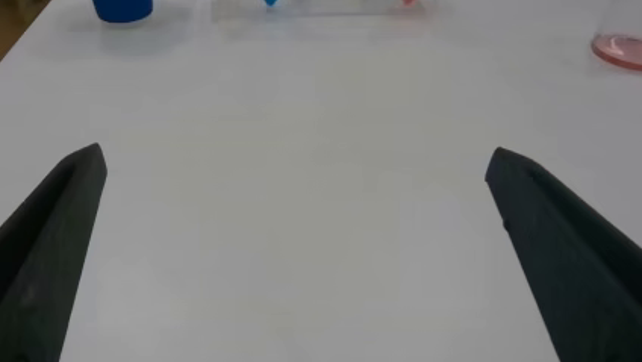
From where the camera sits, does pixel column 547, row 37 lie nearer than pixel column 180, row 161? Answer: No
How distant is pixel column 547, row 37 from pixel column 276, row 81 in cm? Answer: 28 centimetres
Looking at this photo, what's the depth of pixel column 276, row 81 in cm? Answer: 42 centimetres
Order pixel column 421, row 170 and pixel column 277, row 93 by distance to the camera: which is closest? Answer: Pixel column 421, row 170
the depth at pixel column 448, row 291 in cm? Answer: 27 centimetres
How far into the scene is pixel column 174, row 40, counting from the camera in cm? Answer: 47 centimetres
Please compute the straight-line distance between pixel column 174, row 40 and pixel column 277, row 93. [cm] Answer: 14 centimetres
